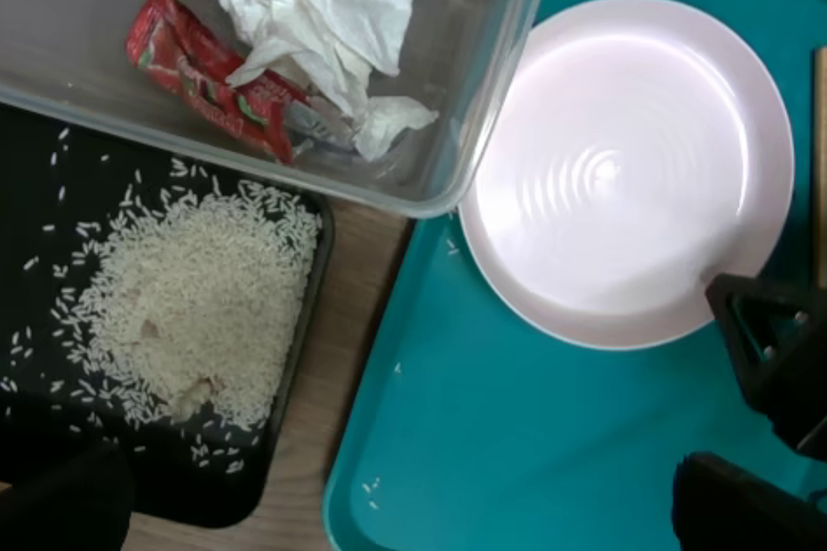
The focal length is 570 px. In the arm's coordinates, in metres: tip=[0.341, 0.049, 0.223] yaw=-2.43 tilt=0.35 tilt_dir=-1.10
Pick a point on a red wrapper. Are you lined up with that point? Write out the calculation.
Red wrapper: pixel (177, 51)
Spot straight below the gripper: (371, 286)
Offset right in the picture ≈ -0.088 m
Offset up in the picture ≈ 0.113 m
Picture right, in the arm's axes = (cos(yaw), sin(yaw)) = (cos(-2.43), sin(-2.43)) = (-0.757, -0.653)
Picture up, in the arm's axes = (-sin(yaw), cos(yaw)) = (0.653, -0.757)
Move = offset right × picture right + offset up × picture up = -0.088 × (-0.757, -0.653) + 0.113 × (0.653, -0.757) = (0.140, -0.028) m
Goal = tip + move = (0.341, 0.049) + (0.140, -0.028) = (0.481, 0.021) m
Distance to move = √(0.140² + (-0.028)²) = 0.143 m
Lined up (within 0.02 m)? 0.143 ≥ 0.02, so no
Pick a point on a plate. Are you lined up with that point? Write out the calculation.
Plate: pixel (626, 202)
Spot straight below the gripper: (371, 286)
Offset right in the picture ≈ 0.145 m
Offset up in the picture ≈ 0.049 m
Picture right, in the arm's axes = (cos(yaw), sin(yaw)) = (cos(-2.43), sin(-2.43)) = (-0.757, -0.653)
Picture up, in the arm's axes = (-sin(yaw), cos(yaw)) = (0.653, -0.757)
Move = offset right × picture right + offset up × picture up = 0.145 × (-0.757, -0.653) + 0.049 × (0.653, -0.757) = (-0.078, -0.132) m
Goal = tip + move = (0.341, 0.049) + (-0.078, -0.132) = (0.263, -0.083) m
Distance to move = √((-0.078)² + (-0.132)²) = 0.153 m
Lined up (within 0.02 m)? 0.153 ≥ 0.02, so no
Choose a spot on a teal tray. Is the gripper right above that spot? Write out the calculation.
Teal tray: pixel (521, 436)
Spot straight below the gripper: (371, 286)
Offset right in the picture ≈ 0.090 m
Offset up in the picture ≈ -0.091 m
Picture right, in the arm's axes = (cos(yaw), sin(yaw)) = (cos(-2.43), sin(-2.43)) = (-0.757, -0.653)
Picture up, in the arm's axes = (-sin(yaw), cos(yaw)) = (0.653, -0.757)
Move = offset right × picture right + offset up × picture up = 0.090 × (-0.757, -0.653) + (-0.091) × (0.653, -0.757) = (-0.128, 0.010) m
Goal = tip + move = (0.341, 0.049) + (-0.128, 0.010) = (0.213, 0.059) m
Distance to move = √((-0.128)² + 0.010²) = 0.128 m
Lined up (within 0.02 m)? 0.128 ≥ 0.02, so no
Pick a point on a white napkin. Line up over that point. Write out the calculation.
White napkin: pixel (317, 7)
Spot straight below the gripper: (371, 286)
Offset right in the picture ≈ -0.025 m
Offset up in the picture ≈ 0.133 m
Picture right, in the arm's axes = (cos(yaw), sin(yaw)) = (cos(-2.43), sin(-2.43)) = (-0.757, -0.653)
Picture up, in the arm's axes = (-sin(yaw), cos(yaw)) = (0.653, -0.757)
Move = offset right × picture right + offset up × picture up = -0.025 × (-0.757, -0.653) + 0.133 × (0.653, -0.757) = (0.106, -0.084) m
Goal = tip + move = (0.341, 0.049) + (0.106, -0.084) = (0.447, -0.035) m
Distance to move = √(0.106² + (-0.084)²) = 0.135 m
Lined up to begin with (within 0.02 m)? 0.135 ≥ 0.02, so no
